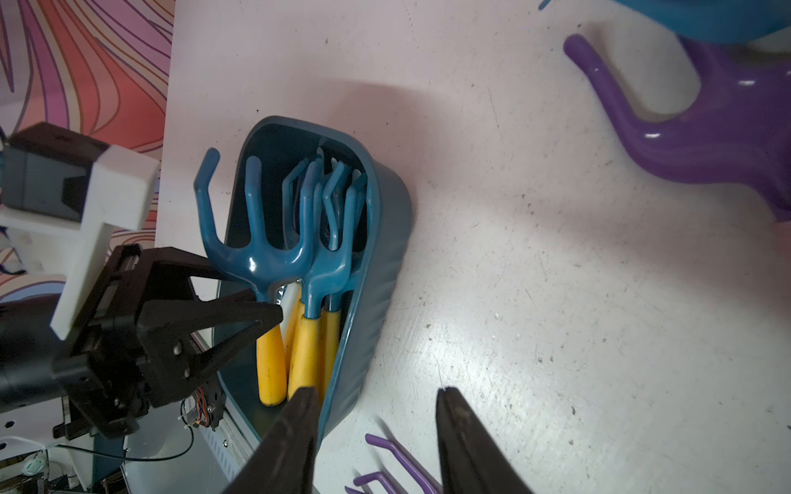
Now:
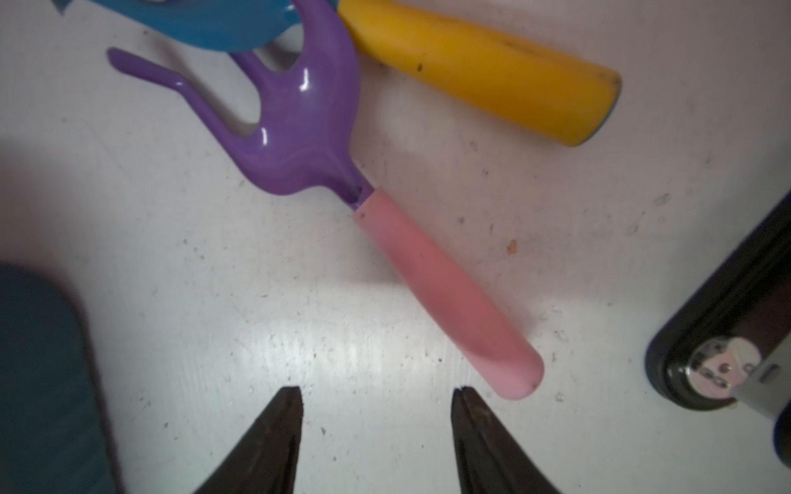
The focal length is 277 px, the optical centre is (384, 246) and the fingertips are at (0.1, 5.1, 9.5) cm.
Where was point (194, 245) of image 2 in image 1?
[529, 201]
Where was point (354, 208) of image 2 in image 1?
[780, 218]
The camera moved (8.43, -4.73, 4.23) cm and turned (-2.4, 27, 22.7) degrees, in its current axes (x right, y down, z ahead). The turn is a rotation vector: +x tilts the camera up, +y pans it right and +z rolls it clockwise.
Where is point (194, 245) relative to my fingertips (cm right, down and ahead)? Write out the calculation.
Same point in image 1: (529, 201)
Lens distortion: small
Corrected for the turn = (529, 201) rotated by (2.4, -27, -22.7) degrees = (363, 171)
Disparity in x = 363 - 194 = 169 px
Pixels from centre = 363 - 384 = -21 px
Depth = (focal length * move right - pixels from centre * move ahead) / disparity = (277 * 8.43 - (-21) * 4.23) / 169 = (2335.11 - (-88.83)) / 169 = 2423.94 / 169 = 14.3 cm
Right of the camera = (x - centre x) * depth / focal length = (194 - 384) * 14.3 / 277 = -9.8 cm
Down from the camera = (y - centre y) * depth / focal length = (245 - 246) * 14.3 / 277 = -0.1 cm
Offset = (right, down, depth) - fingertips = (-9.8, -0.1, 14.3) - (0.1, 5.1, 9.5) = (-9.9, -5.2, 4.8) cm
If I closed now, would that point be between the fingertips? no
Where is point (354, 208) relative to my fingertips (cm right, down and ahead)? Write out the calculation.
Same point in image 1: (780, 218)
Lens distortion: small
Corrected for the turn = (780, 218) rotated by (2.4, -27, -22.7) degrees = (510, 138)
Disparity in x = 510 - 354 = 156 px
Pixels from centre = 510 - 384 = 126 px
Depth = (focal length * move right - pixels from centre * move ahead) / disparity = (277 * 8.43 - 126 * 4.23) / 156 = (2335.11 - 532.98) / 156 = 1802.13 / 156 = 11.6 cm
Right of the camera = (x - centre x) * depth / focal length = (354 - 384) * 11.6 / 277 = -1.3 cm
Down from the camera = (y - centre y) * depth / focal length = (208 - 246) * 11.6 / 277 = -1.6 cm
Offset = (right, down, depth) - fingertips = (-1.3, -1.6, 11.6) - (0.1, 5.1, 9.5) = (-1.4, -6.7, 2.1) cm
If I closed now, would that point be between the fingertips? no
